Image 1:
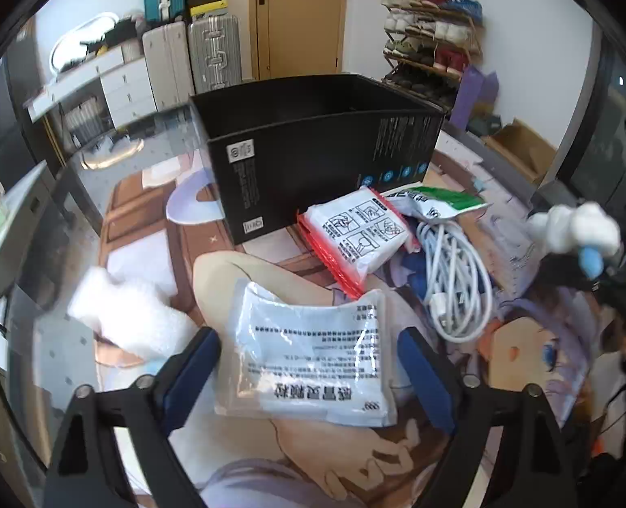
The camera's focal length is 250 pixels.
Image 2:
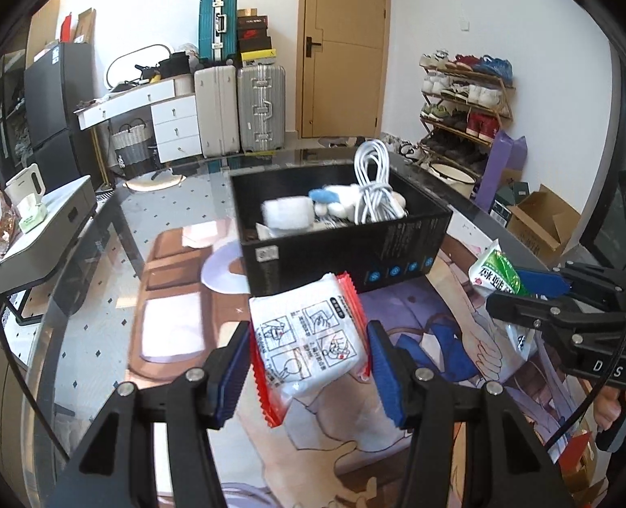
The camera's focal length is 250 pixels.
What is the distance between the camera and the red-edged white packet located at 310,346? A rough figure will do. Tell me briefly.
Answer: I'd estimate 0.10 meters.
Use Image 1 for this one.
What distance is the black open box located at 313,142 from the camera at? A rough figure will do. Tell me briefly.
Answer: Approximately 0.13 meters.
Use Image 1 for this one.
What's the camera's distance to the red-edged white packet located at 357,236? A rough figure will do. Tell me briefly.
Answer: The depth is 0.13 meters.
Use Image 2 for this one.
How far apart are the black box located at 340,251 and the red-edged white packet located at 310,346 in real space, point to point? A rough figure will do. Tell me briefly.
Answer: The distance is about 0.08 meters.
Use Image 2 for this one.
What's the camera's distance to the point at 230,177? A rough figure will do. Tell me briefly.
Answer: Around 0.22 meters.
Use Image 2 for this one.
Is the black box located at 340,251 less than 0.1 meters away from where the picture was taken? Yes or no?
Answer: No.
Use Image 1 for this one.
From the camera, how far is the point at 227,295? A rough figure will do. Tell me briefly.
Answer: Looks like 0.13 meters.
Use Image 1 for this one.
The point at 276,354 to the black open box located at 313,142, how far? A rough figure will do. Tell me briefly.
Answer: I'd say 0.11 meters.
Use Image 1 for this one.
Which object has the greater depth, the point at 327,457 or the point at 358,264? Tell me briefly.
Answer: I think the point at 358,264.
